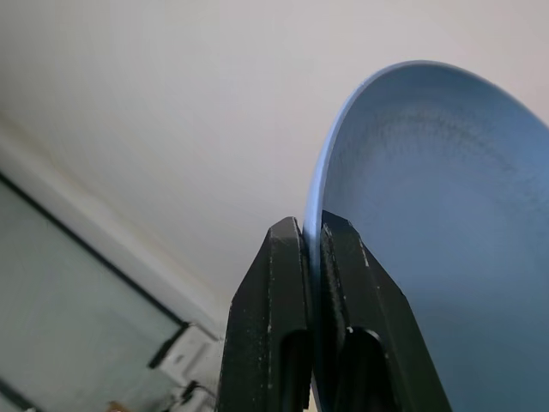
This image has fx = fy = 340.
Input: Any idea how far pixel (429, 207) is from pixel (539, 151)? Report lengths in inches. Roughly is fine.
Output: 3 inches.
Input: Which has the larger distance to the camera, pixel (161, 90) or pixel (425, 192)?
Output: Pixel (161, 90).
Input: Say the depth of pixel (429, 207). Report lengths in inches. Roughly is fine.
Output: 6 inches.
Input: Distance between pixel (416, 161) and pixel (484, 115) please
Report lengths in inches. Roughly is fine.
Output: 2 inches.
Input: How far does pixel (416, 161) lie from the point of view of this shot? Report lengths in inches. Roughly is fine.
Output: 6 inches.
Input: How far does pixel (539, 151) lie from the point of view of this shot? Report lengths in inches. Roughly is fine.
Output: 7 inches.
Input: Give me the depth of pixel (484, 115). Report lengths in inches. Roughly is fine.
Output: 7 inches.
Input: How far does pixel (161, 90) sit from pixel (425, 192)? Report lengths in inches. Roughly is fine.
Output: 33 inches.
